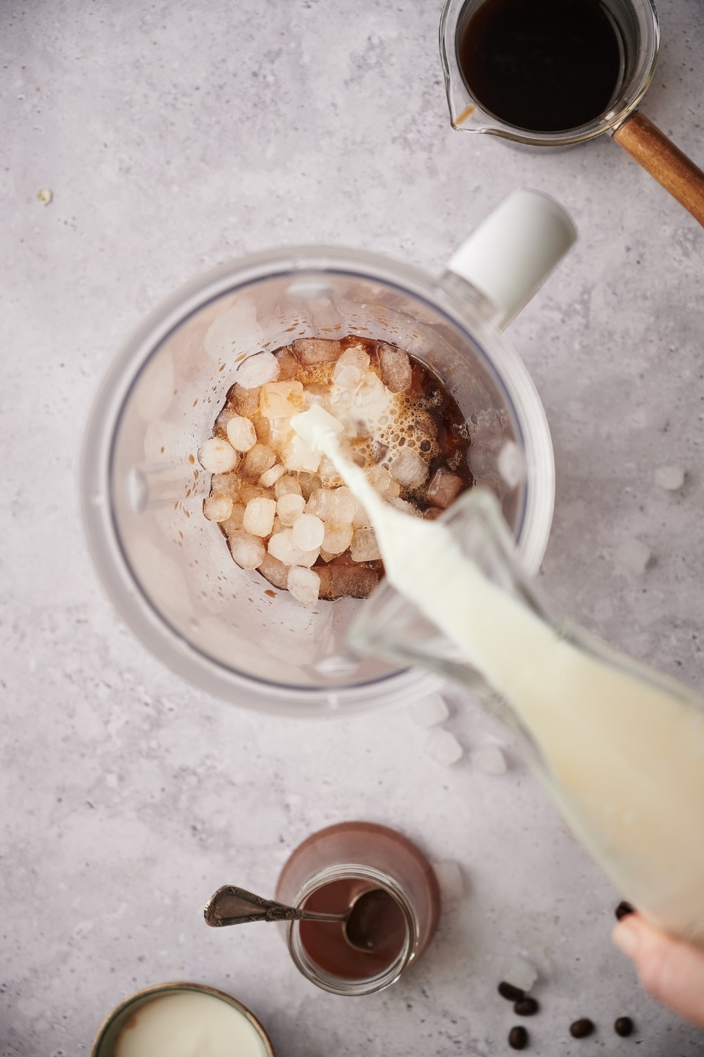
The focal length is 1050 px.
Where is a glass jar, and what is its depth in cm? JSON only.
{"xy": [341, 886], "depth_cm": 49.6}
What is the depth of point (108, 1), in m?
0.514
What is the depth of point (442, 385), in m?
0.469
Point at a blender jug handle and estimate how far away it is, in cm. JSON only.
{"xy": [515, 251], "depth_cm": 37.4}
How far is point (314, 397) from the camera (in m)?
0.461
